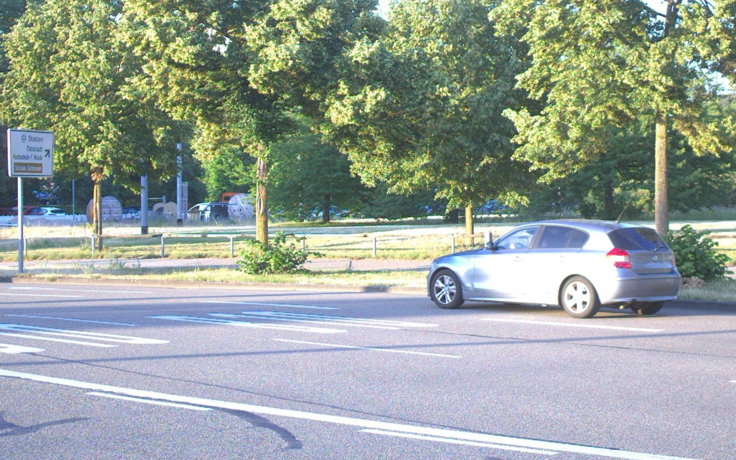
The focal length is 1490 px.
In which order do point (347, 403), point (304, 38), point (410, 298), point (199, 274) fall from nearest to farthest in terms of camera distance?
point (347, 403) < point (410, 298) < point (304, 38) < point (199, 274)

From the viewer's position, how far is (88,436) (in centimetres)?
994

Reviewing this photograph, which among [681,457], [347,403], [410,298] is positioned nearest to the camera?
[681,457]

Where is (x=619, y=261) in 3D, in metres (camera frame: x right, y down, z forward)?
(3.52, 0.44, 20.95)

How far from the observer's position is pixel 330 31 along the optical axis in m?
32.1

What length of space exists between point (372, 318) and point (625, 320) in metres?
3.54

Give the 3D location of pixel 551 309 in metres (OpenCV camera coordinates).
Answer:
(2.84, 1.23, 23.22)

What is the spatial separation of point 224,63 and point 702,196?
37130mm

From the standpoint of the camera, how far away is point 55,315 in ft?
70.9

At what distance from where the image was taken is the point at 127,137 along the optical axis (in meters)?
44.2

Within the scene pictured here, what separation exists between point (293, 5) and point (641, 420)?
2215 centimetres

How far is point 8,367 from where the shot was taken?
14.3 m

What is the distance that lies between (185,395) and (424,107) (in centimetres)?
2136

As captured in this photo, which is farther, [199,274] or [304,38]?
[199,274]

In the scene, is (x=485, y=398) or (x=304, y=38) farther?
(x=304, y=38)

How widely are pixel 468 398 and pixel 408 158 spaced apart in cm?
2233

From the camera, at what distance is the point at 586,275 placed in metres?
21.3

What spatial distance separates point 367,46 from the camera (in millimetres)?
33025

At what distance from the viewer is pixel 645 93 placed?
26.6m

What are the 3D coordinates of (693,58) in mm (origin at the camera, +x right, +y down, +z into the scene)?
(5546, -2900, 25443)

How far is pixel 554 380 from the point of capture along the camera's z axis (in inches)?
530

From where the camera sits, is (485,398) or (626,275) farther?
(626,275)

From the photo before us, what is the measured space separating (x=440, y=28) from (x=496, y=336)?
2167 cm
